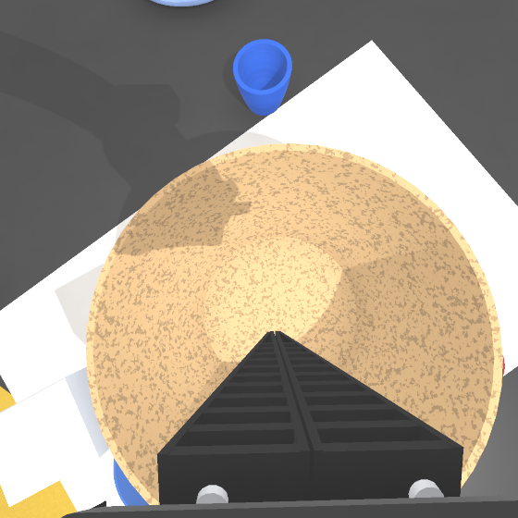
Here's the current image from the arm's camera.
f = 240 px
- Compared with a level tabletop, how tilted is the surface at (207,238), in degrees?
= 71
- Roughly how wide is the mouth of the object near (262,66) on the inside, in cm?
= 5
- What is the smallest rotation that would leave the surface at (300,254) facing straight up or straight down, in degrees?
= 0
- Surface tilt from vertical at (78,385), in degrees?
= 0
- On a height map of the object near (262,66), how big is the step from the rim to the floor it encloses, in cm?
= 4
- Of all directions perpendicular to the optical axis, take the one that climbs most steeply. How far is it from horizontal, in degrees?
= 6
